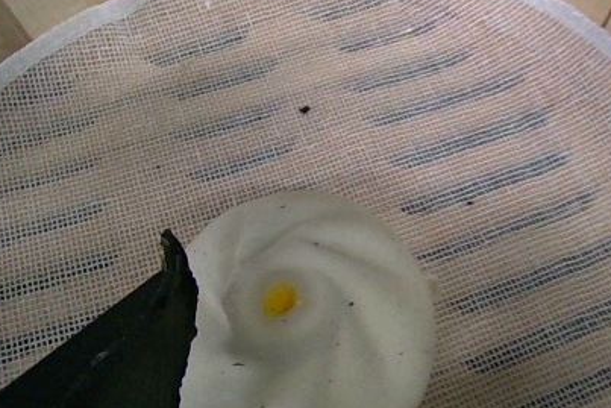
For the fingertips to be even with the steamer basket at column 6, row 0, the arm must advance 0.07 meters.
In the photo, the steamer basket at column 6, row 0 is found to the left of the gripper.
